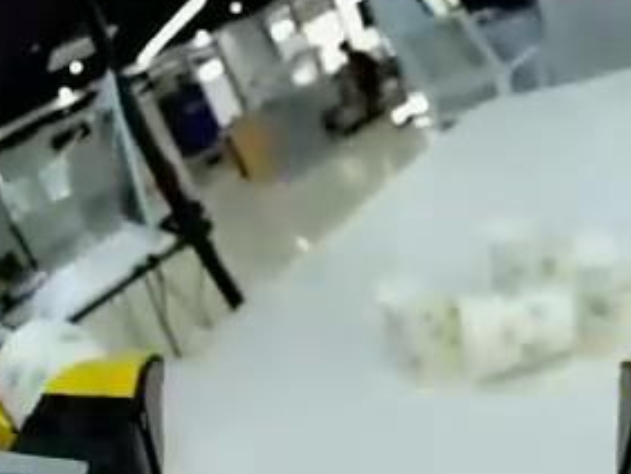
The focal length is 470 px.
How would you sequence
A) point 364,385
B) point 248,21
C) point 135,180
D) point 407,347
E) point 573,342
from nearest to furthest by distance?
point 573,342 < point 407,347 < point 364,385 < point 135,180 < point 248,21

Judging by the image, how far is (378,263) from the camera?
0.651 m

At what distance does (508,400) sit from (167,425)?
38.0 centimetres

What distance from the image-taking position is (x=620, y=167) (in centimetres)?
53.0

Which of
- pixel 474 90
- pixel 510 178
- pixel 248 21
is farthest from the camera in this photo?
pixel 248 21

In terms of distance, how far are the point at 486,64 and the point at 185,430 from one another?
1947mm

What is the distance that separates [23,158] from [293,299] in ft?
18.714

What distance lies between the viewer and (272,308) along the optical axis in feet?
2.220

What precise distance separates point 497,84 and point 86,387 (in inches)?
85.45

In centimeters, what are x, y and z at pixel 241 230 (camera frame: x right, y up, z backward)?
(-66.3, 4.9, -425.7)

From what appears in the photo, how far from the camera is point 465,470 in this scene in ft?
0.957

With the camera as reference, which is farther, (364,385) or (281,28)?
(281,28)

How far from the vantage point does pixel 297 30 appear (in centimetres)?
495.1

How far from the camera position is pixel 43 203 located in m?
5.220

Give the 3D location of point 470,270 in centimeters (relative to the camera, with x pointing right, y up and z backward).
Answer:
(17.3, -4.1, -52.0)

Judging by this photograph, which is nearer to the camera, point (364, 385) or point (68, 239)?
point (364, 385)

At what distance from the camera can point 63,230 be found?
535.1 centimetres

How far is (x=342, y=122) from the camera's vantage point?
207.64 inches

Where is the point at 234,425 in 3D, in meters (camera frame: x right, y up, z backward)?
(-0.087, -0.196, -0.464)

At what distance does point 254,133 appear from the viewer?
5165 millimetres

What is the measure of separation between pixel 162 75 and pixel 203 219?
4.778 meters

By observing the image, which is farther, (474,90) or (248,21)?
(248,21)

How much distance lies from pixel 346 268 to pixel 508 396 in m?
0.373
